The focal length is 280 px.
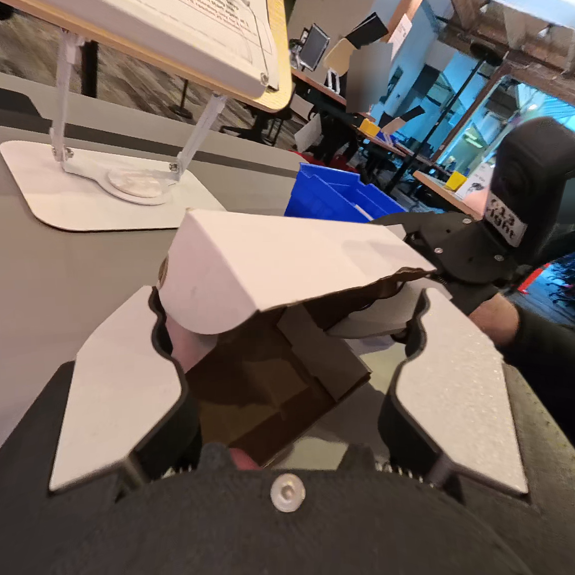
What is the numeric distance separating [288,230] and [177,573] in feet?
0.34

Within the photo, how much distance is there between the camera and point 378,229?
184 millimetres

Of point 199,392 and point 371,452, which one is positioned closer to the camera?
point 371,452

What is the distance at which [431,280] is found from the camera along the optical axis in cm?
20.3

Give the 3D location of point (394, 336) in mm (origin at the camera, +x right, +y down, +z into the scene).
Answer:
(89, 42, 224)

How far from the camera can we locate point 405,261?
0.16m

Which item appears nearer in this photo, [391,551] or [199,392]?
[391,551]

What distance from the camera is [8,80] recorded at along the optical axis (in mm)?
431

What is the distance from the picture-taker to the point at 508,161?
166mm

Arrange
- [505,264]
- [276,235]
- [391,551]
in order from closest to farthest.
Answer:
[391,551]
[276,235]
[505,264]

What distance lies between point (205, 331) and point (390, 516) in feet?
0.23

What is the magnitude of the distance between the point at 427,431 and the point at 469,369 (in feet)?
0.09

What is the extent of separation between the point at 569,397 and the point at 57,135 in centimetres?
59.0

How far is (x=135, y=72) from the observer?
335.4 cm

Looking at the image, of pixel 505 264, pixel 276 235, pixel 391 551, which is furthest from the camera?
pixel 505 264

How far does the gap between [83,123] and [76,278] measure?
34.1 centimetres

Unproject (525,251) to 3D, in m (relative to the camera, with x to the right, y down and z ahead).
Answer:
(0.174, -0.025, 0.201)

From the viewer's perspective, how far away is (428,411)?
6.5cm

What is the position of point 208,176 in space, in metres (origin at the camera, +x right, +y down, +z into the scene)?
(-0.140, -0.194, 0.501)

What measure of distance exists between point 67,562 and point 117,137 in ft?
1.81

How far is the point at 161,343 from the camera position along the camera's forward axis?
0.305 feet

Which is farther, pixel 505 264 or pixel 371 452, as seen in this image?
pixel 505 264

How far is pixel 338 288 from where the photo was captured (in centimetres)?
10.5
